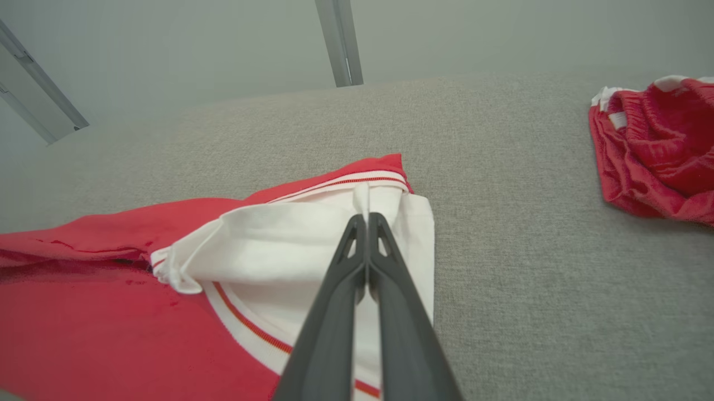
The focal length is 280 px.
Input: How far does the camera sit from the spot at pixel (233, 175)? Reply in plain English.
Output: Its depth is about 0.264m.
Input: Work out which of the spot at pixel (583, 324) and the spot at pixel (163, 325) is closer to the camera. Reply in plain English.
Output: It's the spot at pixel (583, 324).
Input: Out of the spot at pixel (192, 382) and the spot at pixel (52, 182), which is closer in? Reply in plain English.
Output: Pretty sure it's the spot at pixel (192, 382).
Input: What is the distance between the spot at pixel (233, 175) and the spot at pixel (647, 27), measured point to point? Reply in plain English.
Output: Close to 0.804m.
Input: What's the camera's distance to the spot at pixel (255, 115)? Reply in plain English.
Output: It's about 0.367m away.
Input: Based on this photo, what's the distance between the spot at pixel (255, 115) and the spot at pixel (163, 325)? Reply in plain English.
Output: That's roughly 0.276m.
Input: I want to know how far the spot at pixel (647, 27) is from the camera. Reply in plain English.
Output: About 0.510m from the camera.
